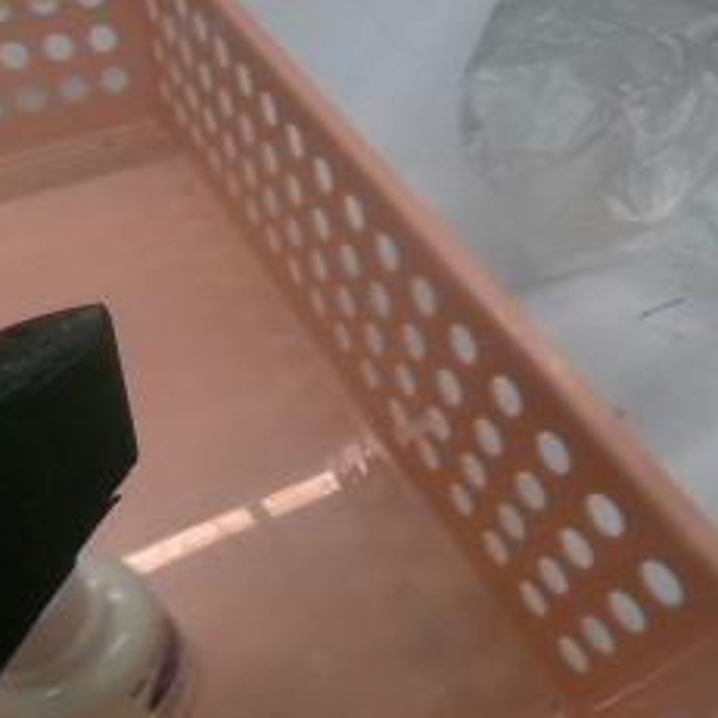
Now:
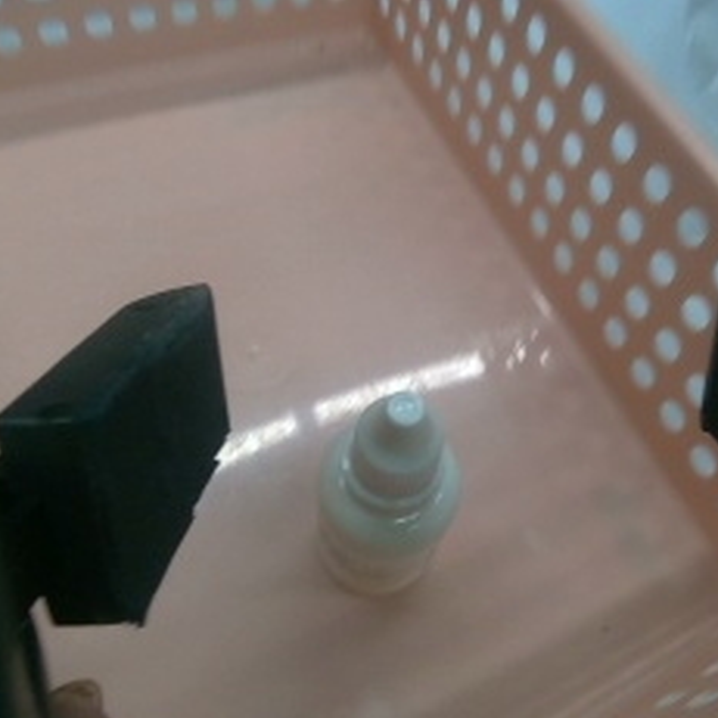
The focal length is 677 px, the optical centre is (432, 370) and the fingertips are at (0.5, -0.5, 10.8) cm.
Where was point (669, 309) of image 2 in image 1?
[465, 430]
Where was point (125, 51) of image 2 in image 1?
out of view
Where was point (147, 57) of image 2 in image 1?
out of view
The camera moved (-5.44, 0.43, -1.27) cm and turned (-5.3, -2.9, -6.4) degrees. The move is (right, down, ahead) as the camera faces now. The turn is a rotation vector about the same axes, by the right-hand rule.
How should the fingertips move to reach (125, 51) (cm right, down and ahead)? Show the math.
In image 1: out of view, so can't triangulate
Estimated depth ≈ 24.5 cm
Right of the camera ≈ -11.2 cm
Down from the camera ≈ -11.7 cm
Offset = (right, down, depth) - fingertips = (-11.2, -11.7, 24.5) - (0.5, -0.5, 10.8) = (-11.7, -11.2, 13.7) cm
Between the fingers? no
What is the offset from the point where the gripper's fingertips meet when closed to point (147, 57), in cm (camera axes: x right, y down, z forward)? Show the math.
In image 1: out of view, so can't triangulate
Estimated depth ≈ 25.0 cm
Right of the camera ≈ -10.6 cm
Down from the camera ≈ -11.7 cm
Offset = (right, down, depth) - fingertips = (-10.6, -11.7, 25.0) - (0.5, -0.5, 10.8) = (-11.1, -11.2, 14.2) cm
Between the fingers? no
